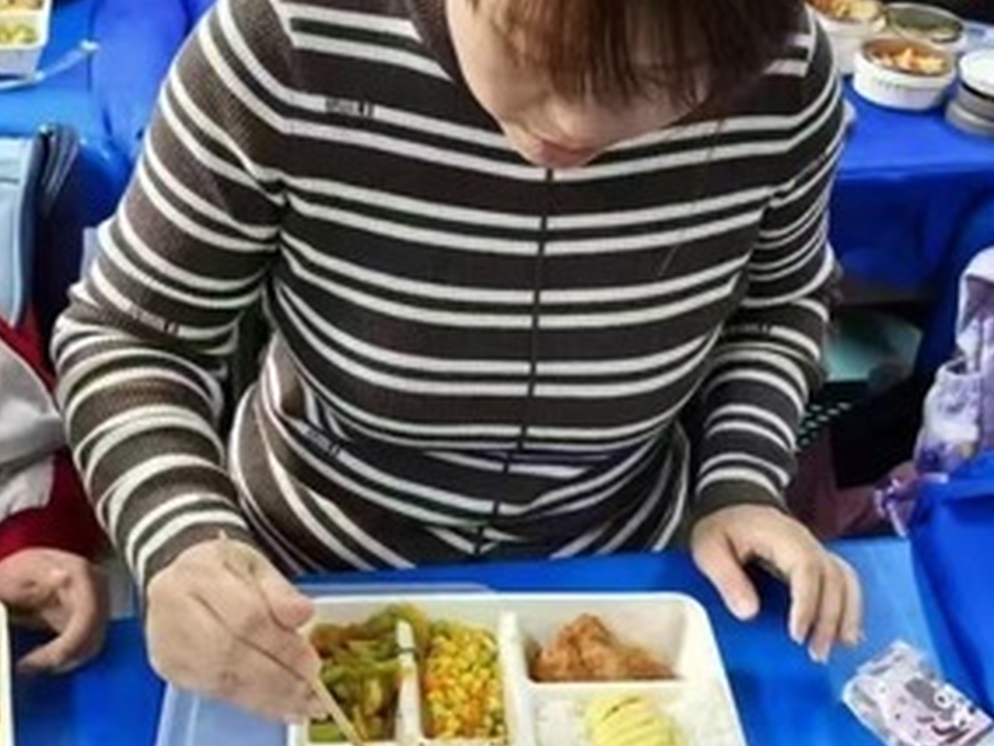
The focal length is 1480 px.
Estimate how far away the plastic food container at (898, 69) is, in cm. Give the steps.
Edge pixels: (851, 73), (955, 73)
Real size ≈ 13.7 cm
Size in the image = 955 − 851 = 104 px
Distance = focal length × real size / size in the image = 1480 × 13.7 / 104 = 195.0 cm
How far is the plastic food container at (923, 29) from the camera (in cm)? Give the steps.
Edge pixels: (883, 11), (964, 35)
Real size ≈ 11.9 cm
Size in the image = √((964 − 883)² + (35 − 11)²) = 84 px
Distance = focal length × real size / size in the image = 1480 × 11.9 / 84 = 209.7 cm
